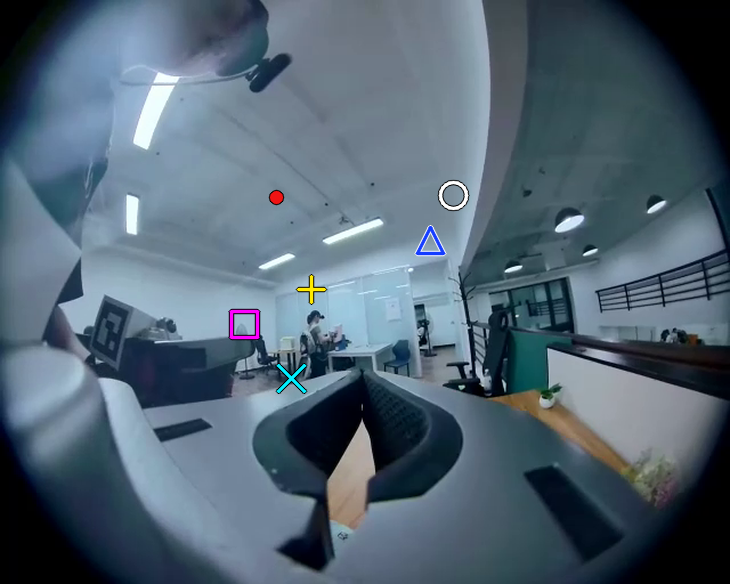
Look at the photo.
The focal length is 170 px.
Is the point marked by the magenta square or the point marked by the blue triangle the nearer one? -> the point marked by the blue triangle
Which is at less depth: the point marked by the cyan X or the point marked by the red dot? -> the point marked by the red dot
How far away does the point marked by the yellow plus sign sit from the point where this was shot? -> 4.92 m
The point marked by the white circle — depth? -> 2.38 m
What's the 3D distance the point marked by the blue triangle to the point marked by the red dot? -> 3.49 m
